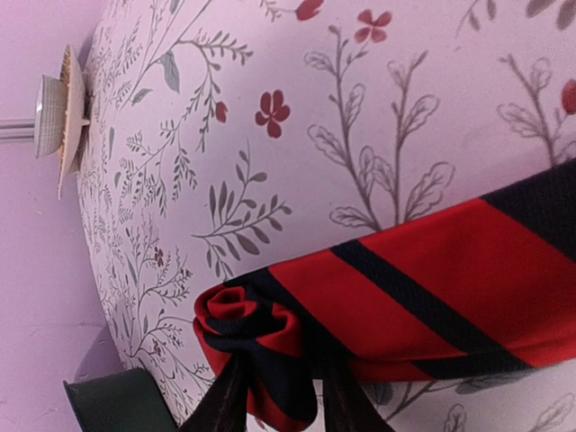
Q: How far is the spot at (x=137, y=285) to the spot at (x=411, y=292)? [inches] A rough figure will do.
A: It comes to 9 in.
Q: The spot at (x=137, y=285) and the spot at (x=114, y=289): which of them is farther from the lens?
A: Farther: the spot at (x=114, y=289)
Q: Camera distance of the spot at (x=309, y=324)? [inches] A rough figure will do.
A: The spot at (x=309, y=324) sits about 4 in away.
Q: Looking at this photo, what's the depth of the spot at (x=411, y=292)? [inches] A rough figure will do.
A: That's 3 in.
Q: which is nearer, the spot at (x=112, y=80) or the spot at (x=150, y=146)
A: That's the spot at (x=150, y=146).
